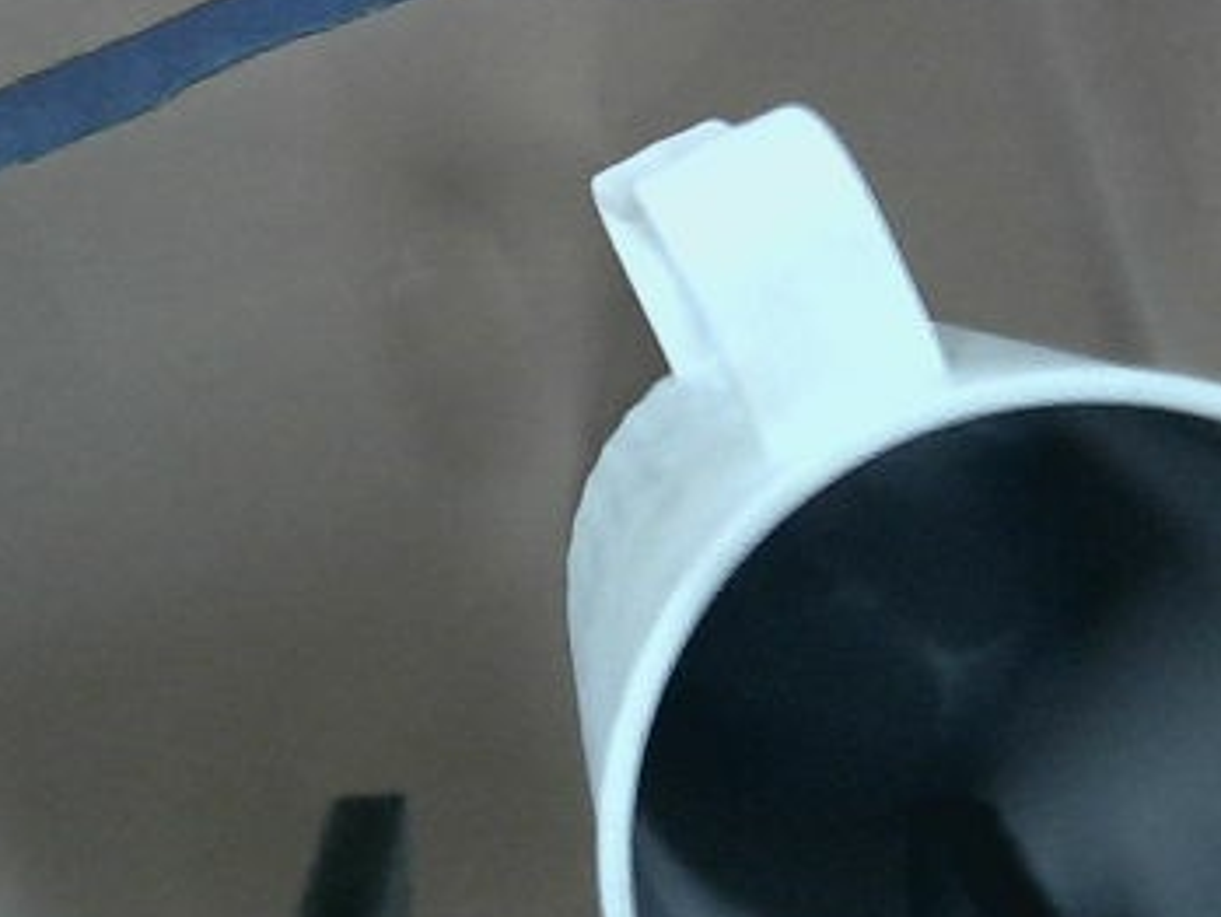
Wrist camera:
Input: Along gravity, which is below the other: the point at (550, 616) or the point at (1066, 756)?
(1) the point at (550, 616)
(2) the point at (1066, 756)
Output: 1
